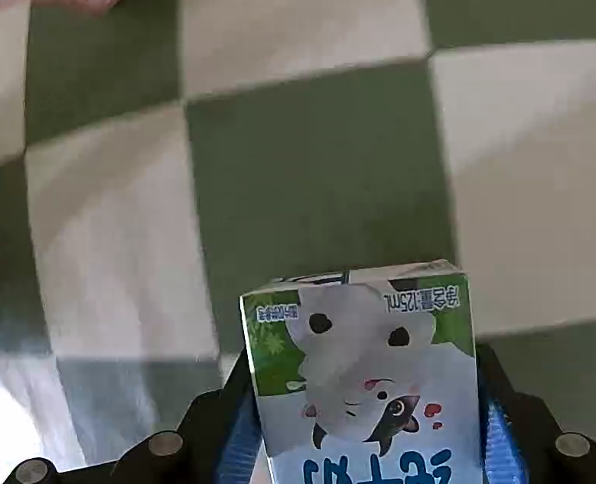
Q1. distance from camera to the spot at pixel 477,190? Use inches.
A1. 6 inches.

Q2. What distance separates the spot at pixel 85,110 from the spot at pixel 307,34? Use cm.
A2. 10 centimetres.

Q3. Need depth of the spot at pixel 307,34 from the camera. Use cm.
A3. 16 centimetres.

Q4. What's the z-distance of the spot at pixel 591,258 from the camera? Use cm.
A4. 14 centimetres.

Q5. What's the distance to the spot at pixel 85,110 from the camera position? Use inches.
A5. 8 inches.

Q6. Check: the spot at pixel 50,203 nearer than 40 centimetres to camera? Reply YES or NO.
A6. YES.

